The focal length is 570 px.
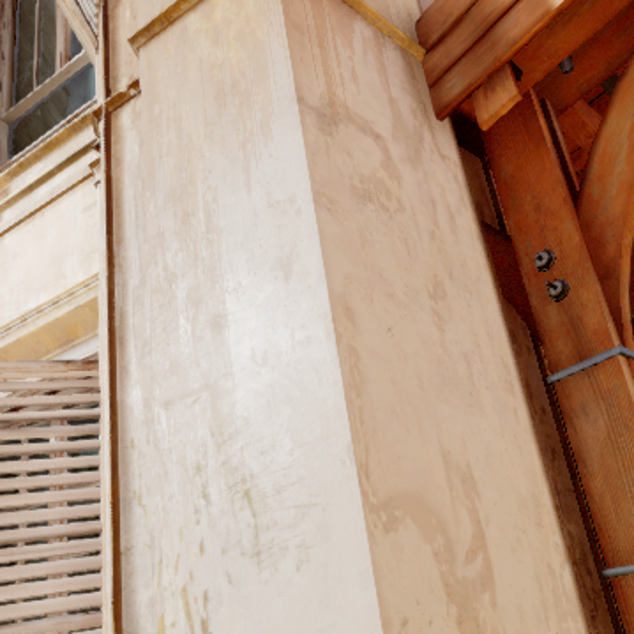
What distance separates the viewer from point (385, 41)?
1929 mm

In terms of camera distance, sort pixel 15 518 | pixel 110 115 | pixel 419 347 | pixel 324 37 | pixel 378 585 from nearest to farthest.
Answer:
pixel 378 585
pixel 419 347
pixel 324 37
pixel 15 518
pixel 110 115

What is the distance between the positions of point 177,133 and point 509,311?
116cm

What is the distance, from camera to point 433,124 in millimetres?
1895

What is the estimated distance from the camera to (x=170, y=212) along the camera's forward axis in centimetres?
157

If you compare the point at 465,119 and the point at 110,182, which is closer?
the point at 110,182

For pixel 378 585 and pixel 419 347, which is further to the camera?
pixel 419 347

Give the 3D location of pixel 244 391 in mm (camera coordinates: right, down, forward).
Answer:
(-152, 166, 1226)

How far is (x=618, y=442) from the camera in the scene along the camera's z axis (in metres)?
1.45

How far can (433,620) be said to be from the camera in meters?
0.95

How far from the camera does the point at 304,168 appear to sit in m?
1.36

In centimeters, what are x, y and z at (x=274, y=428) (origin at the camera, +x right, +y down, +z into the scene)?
(-8, 23, 115)

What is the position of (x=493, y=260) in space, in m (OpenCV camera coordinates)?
(0.63, -0.19, 2.02)

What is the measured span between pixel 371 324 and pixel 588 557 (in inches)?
41.5

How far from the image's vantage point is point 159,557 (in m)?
1.33

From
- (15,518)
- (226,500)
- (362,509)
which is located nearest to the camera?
(362,509)

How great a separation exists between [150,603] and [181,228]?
0.92m

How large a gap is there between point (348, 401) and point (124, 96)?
1.47 m

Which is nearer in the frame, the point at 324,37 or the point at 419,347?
the point at 419,347

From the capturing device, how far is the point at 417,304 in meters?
1.38

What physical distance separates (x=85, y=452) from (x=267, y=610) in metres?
1.55

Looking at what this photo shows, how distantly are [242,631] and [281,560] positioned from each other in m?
0.16

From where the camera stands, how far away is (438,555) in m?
1.03
